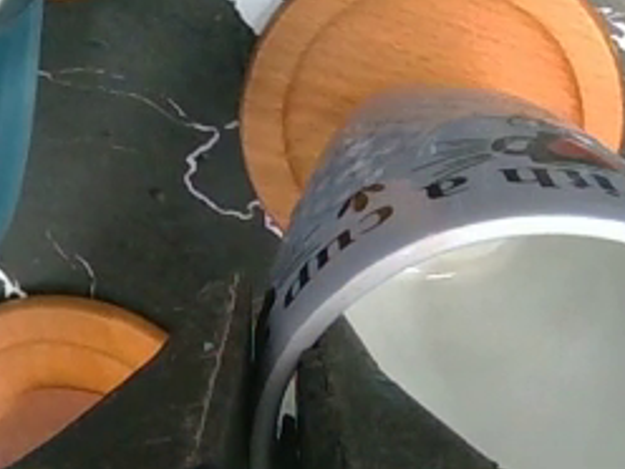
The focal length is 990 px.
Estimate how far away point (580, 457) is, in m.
0.156
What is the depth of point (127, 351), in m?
0.262
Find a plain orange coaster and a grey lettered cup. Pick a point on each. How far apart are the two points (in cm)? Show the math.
Plain orange coaster: pixel (442, 6), depth ≈ 22.1 cm
Grey lettered cup: pixel (515, 276), depth ≈ 18.6 cm
Offset across the image ≈ 5.7 cm
Depth offset = 22.1 - 18.6 = 3.5 cm
Distance = sqrt(offset across the image^2 + depth offset^2) = sqrt(5.7^2 + 3.5^2) = 6.7 cm
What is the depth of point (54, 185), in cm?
25.4
